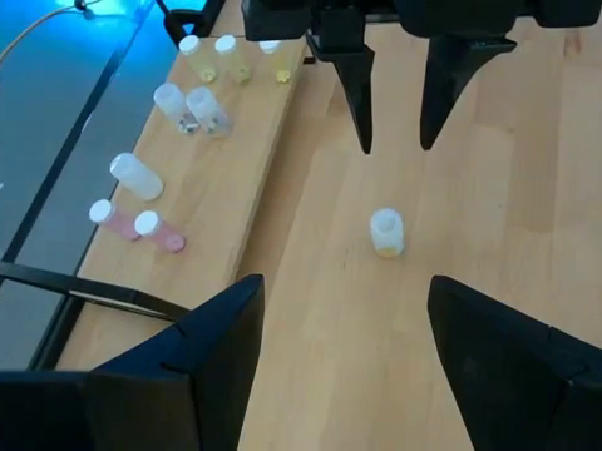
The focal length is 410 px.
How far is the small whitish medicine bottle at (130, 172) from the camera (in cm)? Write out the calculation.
True span ~ 6.6 cm
Endpoints: (114, 158), (158, 196)
Span in the image = sqrt((158 - 114)**2 + (196 - 158)**2) = 58 px
Distance = focal length * true span / span in the image = 410 * 6.6 / 58 = 46.7 cm
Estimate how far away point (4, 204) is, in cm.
190.9
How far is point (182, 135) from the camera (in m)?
0.535
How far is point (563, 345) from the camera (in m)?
0.067
